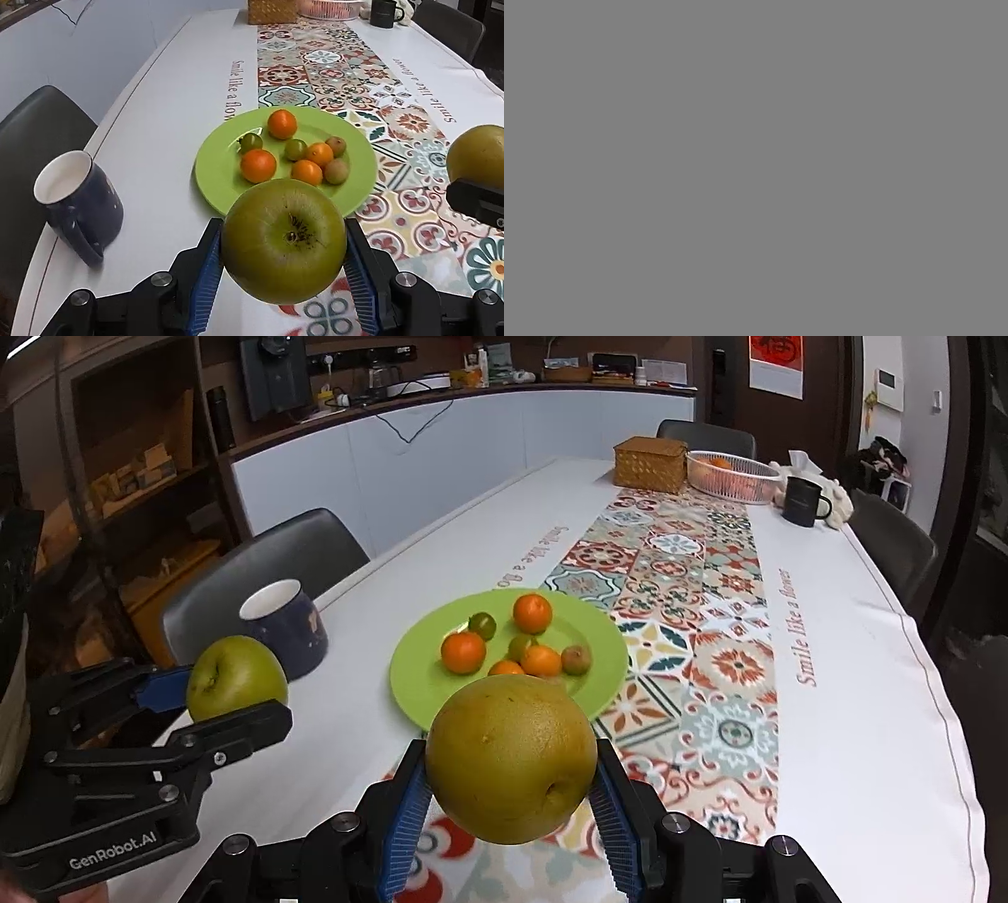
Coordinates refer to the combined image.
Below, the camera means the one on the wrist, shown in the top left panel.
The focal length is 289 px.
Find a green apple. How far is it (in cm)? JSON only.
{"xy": [285, 240], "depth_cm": 9.8}
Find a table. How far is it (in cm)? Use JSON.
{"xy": [174, 77], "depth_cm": 57.8}
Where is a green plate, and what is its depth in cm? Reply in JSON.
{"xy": [218, 166], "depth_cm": 34.3}
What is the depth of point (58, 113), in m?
0.398
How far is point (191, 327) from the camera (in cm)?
6.4
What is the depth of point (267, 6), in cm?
82.3
